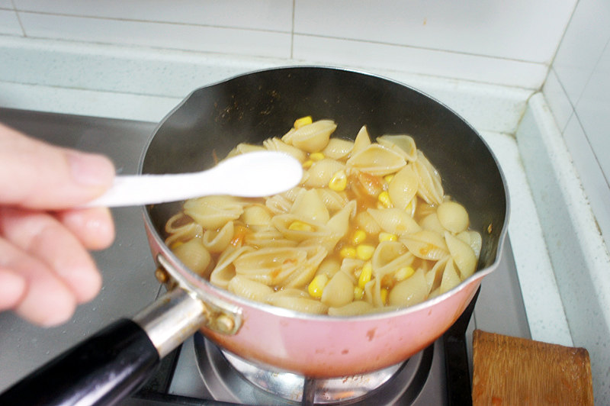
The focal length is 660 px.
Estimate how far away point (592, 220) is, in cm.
32.0
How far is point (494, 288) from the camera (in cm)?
33.3
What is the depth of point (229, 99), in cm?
34.5
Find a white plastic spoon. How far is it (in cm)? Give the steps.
Pixel: (208, 182)
Edge pixels: (83, 206), (301, 168)
Size in pixels = sqrt((301 - 83)^2 + (206 - 168)^2) = 221 px
Real size ≈ 8.0 cm
Depth = focal length * real size / size in pixels = 660 * 8.0 / 221 = 23.9 cm
